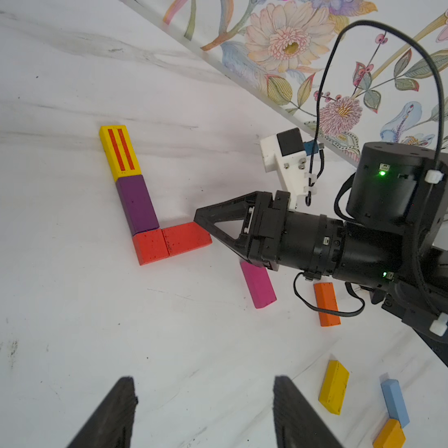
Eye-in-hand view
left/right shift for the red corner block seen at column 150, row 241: Left 5.8 centimetres
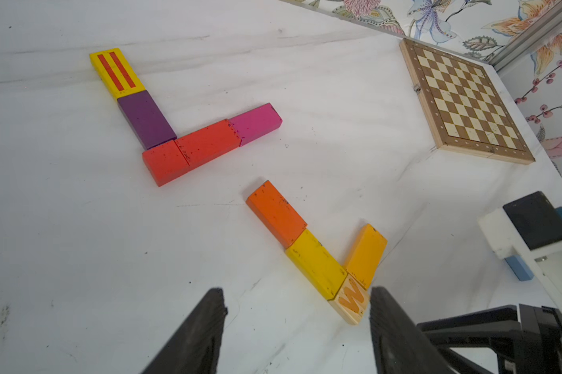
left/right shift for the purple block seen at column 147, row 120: Left 14.5 centimetres
